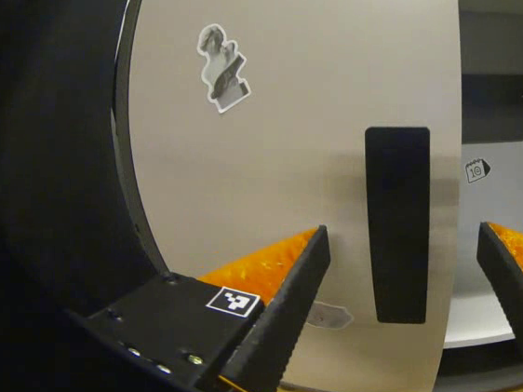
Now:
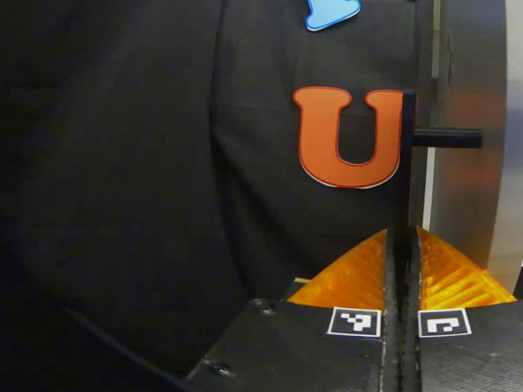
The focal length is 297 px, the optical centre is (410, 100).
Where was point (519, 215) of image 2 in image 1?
moved
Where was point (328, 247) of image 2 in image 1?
hidden
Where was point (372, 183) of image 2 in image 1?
hidden
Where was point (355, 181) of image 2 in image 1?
hidden
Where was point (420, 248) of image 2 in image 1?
on the gripper
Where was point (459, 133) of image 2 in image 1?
moved
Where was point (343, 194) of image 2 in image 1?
hidden
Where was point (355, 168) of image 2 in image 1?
hidden
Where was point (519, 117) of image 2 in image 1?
moved
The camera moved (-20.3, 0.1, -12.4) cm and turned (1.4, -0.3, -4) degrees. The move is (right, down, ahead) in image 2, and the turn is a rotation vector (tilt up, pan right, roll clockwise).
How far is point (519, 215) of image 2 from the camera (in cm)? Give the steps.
Match in image 1: it moved, so can't triangulate
Depth by eye ~ 11.4 cm
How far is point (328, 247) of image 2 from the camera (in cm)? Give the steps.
Match in image 1: hidden, so can't triangulate
Depth by eye ~ 68.7 cm
